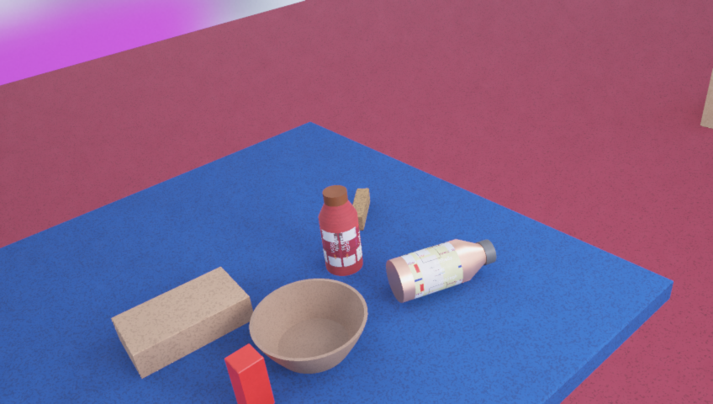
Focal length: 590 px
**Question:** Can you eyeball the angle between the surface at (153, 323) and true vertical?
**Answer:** 90 degrees

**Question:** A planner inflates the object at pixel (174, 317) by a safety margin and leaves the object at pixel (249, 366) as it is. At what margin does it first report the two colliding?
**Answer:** 10 cm

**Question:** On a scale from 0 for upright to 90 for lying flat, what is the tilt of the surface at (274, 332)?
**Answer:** 30 degrees

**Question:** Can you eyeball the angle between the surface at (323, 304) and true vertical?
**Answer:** 30 degrees

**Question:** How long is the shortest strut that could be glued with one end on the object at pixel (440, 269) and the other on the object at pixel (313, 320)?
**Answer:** 5 cm

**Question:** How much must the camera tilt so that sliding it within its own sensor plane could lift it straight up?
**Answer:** 31 degrees

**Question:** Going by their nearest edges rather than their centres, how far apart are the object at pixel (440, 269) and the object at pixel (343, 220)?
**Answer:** 5 cm

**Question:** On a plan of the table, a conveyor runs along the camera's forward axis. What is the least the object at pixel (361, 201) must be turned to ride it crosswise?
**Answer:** 82 degrees

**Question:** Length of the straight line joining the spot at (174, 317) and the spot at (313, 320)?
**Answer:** 16 cm

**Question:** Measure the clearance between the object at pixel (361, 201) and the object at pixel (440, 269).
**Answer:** 13 cm

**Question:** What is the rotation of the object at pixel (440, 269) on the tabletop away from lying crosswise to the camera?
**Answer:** 21 degrees

